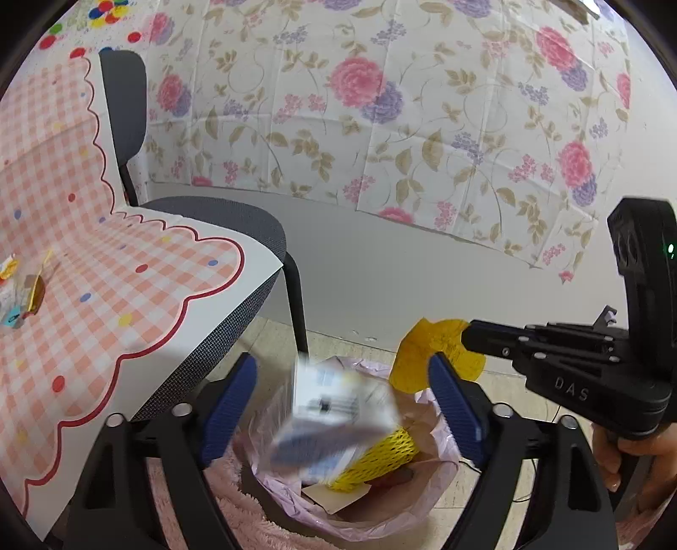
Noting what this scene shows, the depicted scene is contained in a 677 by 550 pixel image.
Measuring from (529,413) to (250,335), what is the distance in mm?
952

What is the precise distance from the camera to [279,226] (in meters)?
0.317

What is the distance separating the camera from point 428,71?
339mm

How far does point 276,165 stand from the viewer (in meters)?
0.518

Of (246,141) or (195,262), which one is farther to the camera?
(246,141)

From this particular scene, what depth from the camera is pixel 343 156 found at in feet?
1.576

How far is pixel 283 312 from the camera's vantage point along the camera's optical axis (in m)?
0.779

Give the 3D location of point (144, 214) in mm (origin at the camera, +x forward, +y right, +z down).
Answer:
(307, -304, -114)

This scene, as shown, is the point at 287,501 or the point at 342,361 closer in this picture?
the point at 287,501

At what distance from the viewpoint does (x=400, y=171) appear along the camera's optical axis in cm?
47.4

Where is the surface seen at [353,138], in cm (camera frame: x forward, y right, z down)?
(45.5, 2.4, -29.4)

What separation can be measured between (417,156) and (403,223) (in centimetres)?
14.8

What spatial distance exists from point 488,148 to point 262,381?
2.496 feet

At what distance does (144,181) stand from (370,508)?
985 millimetres

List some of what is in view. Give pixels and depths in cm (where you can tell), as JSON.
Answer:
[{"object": "blurred white carton", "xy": [334, 419]}, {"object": "wrapper", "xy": [423, 351], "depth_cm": 16.6}, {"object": "pink bag", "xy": [360, 521]}, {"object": "pink checked paper mat", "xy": [106, 288]}, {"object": "yellow foam net", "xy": [381, 461]}, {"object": "grey chair", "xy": [237, 220], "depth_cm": 29.5}]

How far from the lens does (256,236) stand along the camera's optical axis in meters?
0.276

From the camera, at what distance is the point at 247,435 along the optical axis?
276mm

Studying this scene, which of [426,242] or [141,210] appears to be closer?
[141,210]
